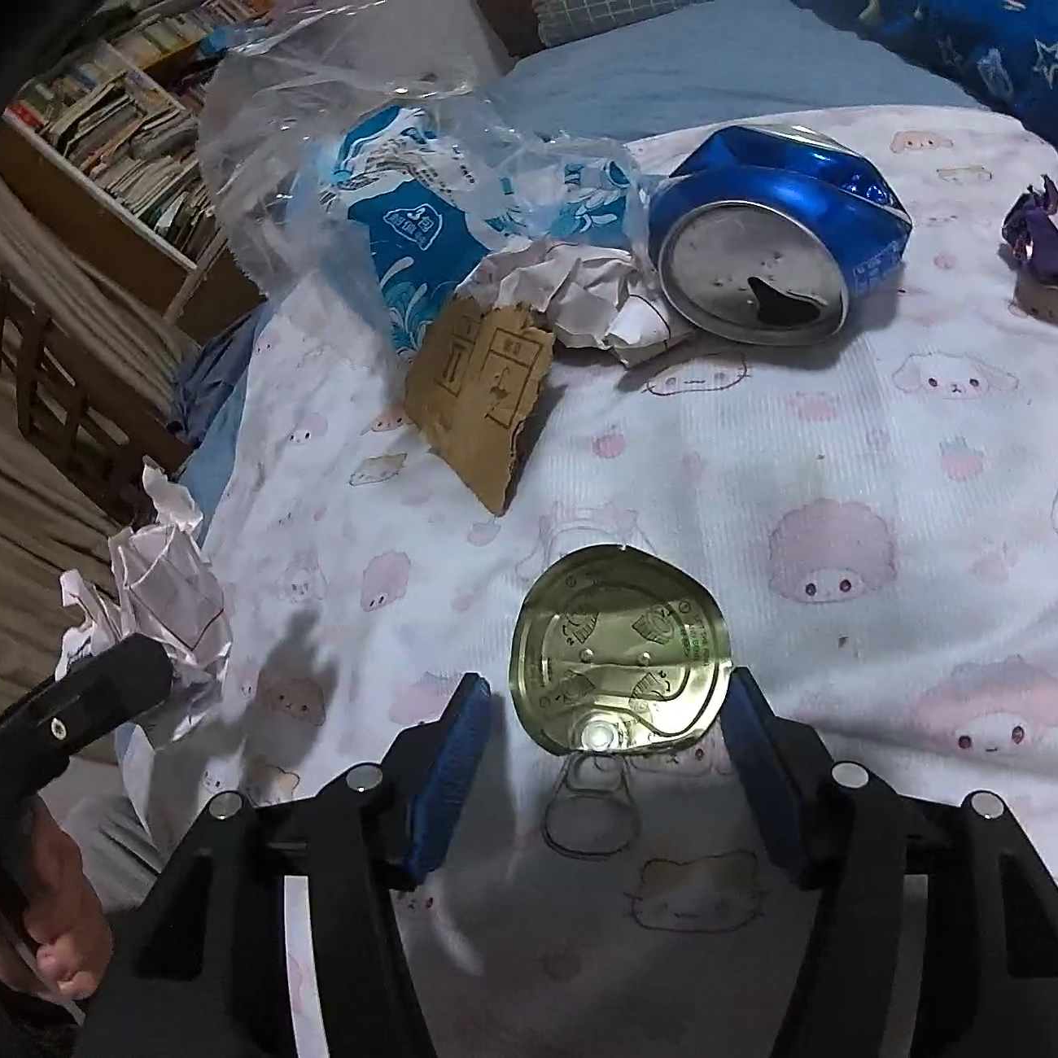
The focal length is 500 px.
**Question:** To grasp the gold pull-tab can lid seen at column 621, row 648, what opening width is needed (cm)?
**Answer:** Roughly 5.1 cm

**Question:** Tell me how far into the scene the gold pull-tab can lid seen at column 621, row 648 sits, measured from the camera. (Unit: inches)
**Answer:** Roughly 4.3 in

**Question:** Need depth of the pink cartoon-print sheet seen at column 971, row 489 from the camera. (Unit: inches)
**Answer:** Roughly 3.6 in

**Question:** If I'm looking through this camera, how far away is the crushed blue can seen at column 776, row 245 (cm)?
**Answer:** Roughly 10.1 cm

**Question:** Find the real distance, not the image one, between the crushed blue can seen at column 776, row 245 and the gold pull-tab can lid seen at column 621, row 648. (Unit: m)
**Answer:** Roughly 0.105 m

